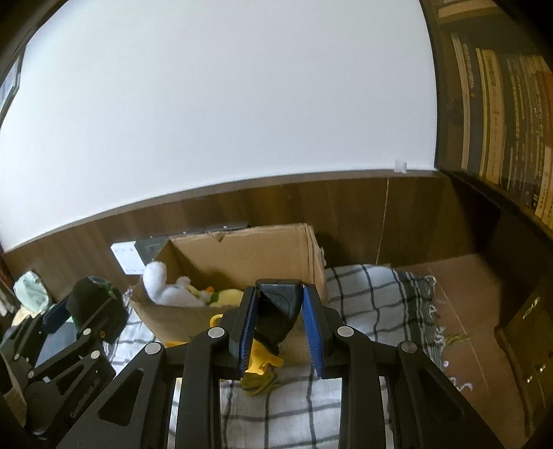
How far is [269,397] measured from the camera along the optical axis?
9.17 inches

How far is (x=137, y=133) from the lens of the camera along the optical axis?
310 millimetres

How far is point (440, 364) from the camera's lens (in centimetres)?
20.8

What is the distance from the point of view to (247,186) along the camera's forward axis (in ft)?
1.108

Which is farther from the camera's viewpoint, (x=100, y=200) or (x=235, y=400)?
(x=100, y=200)

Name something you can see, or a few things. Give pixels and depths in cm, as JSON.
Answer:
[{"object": "plush toys", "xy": [173, 290], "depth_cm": 24.7}]

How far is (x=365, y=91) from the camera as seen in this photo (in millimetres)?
276

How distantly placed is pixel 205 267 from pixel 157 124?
0.280 m

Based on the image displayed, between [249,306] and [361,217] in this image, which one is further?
[361,217]

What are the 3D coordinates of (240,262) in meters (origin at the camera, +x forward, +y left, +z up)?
(0.344, 0.062, -0.041)

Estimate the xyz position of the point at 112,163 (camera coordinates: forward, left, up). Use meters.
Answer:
(0.337, 0.358, 0.159)

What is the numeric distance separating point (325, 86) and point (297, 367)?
0.435m

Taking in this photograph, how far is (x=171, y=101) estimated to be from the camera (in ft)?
0.929

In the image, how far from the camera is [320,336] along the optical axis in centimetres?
7.2

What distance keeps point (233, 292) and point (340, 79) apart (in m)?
0.394

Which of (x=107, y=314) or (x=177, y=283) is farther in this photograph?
(x=177, y=283)

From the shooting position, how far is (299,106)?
0.980ft

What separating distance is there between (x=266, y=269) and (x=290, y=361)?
0.505 ft
